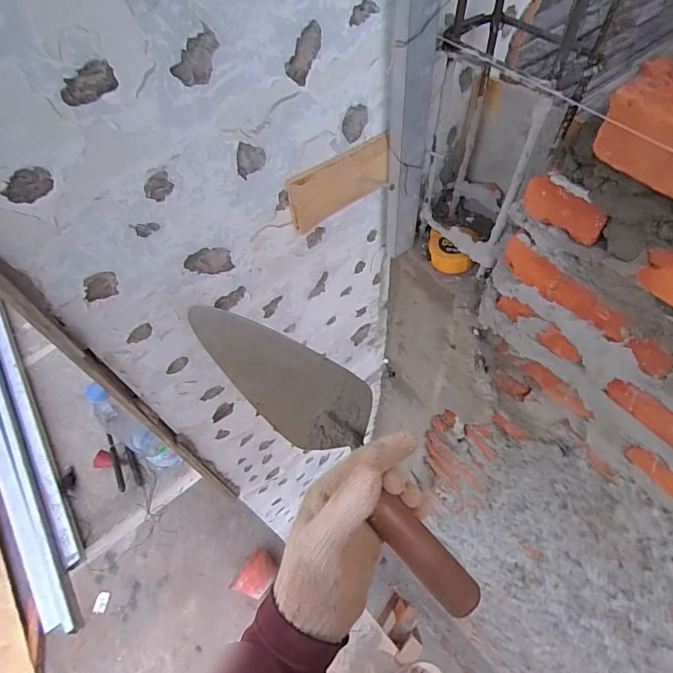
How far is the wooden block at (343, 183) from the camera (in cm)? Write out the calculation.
Edge pixels: (289, 210), (388, 159)
Real size ≈ 12.2 cm
Size in pixels = √((388 − 289)² + (210 − 159)²) = 111 px
Focal length ≈ 440 px
Distance = focal length × real size ÷ size in pixels = 440 × 12.2 ÷ 111 = 48.4 cm
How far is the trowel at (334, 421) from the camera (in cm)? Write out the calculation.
Edge pixels: (196, 306), (478, 606)
Real size ≈ 33.8 cm
Size in pixels = √((478 − 196)² + (606 − 306)²) = 412 px
Distance = focal length × real size ÷ size in pixels = 440 × 33.8 ÷ 412 = 36.1 cm
